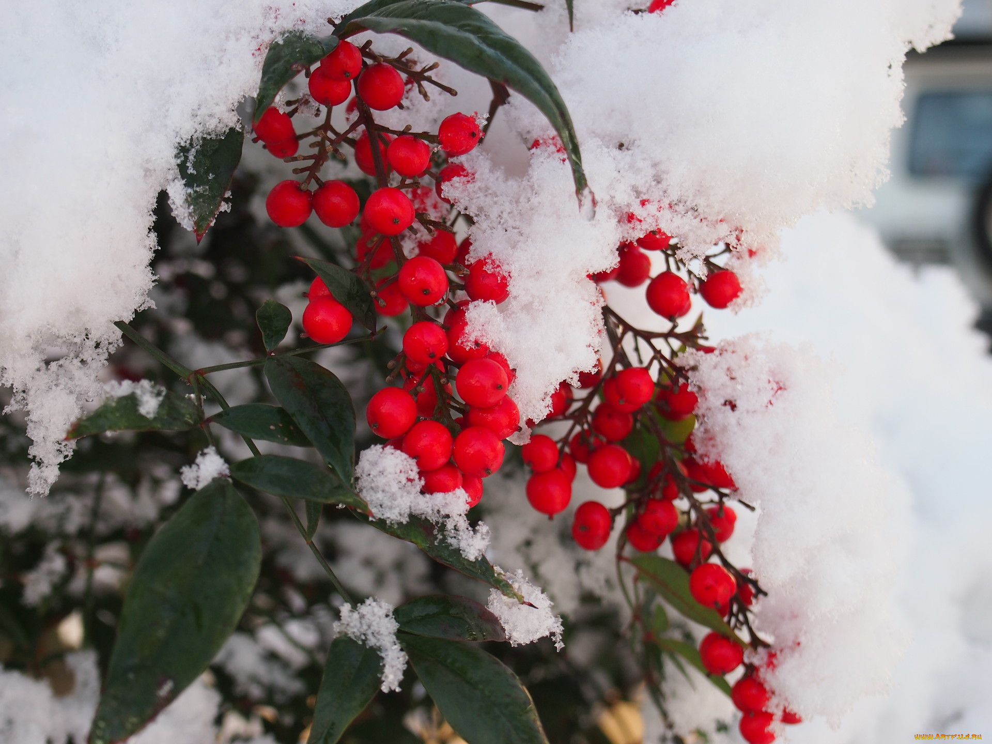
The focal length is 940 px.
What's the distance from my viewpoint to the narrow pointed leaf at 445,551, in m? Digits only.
0.145

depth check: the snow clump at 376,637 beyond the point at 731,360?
no

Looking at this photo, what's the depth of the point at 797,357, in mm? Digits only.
188

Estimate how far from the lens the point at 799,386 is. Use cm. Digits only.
18.4

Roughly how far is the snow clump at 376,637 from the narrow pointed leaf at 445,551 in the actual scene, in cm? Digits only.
2.4

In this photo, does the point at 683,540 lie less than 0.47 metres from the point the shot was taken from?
yes

